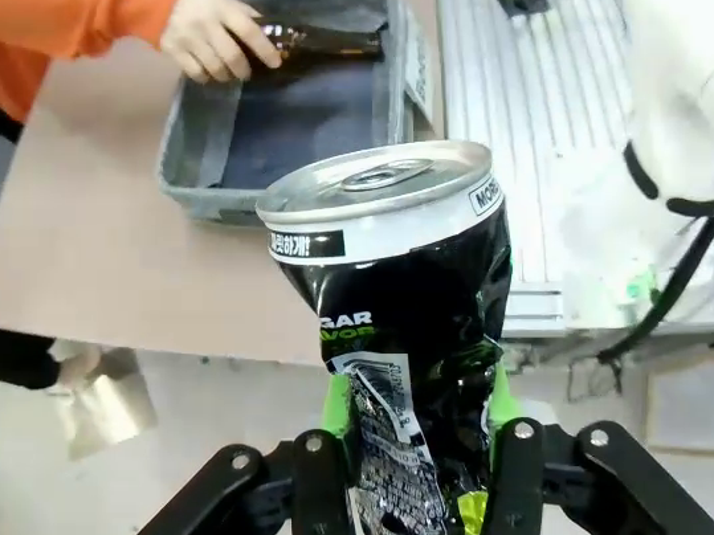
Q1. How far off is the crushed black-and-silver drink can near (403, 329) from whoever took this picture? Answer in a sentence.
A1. I'd say 10.9 centimetres.

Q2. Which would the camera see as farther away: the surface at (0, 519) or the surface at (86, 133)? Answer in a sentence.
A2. The surface at (0, 519) sits farther back.

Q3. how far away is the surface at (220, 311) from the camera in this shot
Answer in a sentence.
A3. It's 45.3 centimetres away.

